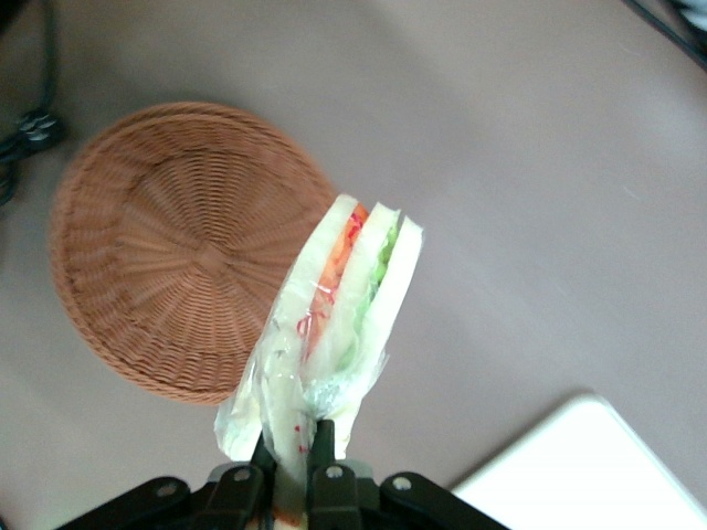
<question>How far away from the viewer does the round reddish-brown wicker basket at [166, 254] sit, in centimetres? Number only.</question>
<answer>45.6</answer>
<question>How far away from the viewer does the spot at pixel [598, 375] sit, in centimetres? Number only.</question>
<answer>48.4</answer>
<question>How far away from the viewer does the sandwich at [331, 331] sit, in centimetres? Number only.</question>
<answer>15.1</answer>
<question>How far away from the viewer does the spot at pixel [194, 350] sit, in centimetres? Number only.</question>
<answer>47.1</answer>
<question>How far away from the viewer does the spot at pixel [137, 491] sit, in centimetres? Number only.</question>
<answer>10.2</answer>
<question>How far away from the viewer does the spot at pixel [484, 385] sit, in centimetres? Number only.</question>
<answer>49.0</answer>
